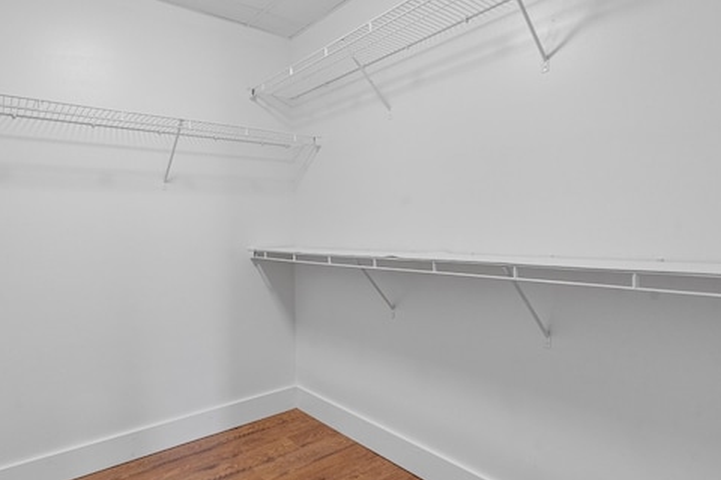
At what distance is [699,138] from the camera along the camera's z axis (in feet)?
3.92

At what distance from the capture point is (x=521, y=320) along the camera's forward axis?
1601 mm

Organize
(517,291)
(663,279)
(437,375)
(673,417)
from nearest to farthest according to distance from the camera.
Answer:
(663,279) < (673,417) < (517,291) < (437,375)

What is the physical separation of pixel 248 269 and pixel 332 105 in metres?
1.05

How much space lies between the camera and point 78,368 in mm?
1913

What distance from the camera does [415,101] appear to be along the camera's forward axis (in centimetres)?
191

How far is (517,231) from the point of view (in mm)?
1585

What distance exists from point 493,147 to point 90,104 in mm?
1812

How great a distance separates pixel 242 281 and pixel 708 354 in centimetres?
203

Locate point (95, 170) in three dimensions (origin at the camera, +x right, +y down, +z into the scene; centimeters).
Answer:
(-126, -33, 194)

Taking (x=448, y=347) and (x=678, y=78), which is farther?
(x=448, y=347)

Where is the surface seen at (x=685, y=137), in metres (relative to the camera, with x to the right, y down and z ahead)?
(0.88, -0.28, 1.22)

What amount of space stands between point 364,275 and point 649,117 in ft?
4.38

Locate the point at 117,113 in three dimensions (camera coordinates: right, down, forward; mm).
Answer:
(-1150, -600, 1938)

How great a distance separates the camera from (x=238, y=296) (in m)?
2.44

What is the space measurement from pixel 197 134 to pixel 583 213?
1841mm

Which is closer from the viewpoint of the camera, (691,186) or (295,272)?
(691,186)

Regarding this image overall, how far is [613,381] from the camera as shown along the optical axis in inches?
54.5

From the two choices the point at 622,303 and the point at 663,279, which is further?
the point at 622,303

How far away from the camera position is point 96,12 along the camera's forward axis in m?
1.93

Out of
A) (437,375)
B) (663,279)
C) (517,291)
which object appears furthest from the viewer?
(437,375)

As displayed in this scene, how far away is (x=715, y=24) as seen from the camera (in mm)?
1160

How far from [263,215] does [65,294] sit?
109cm
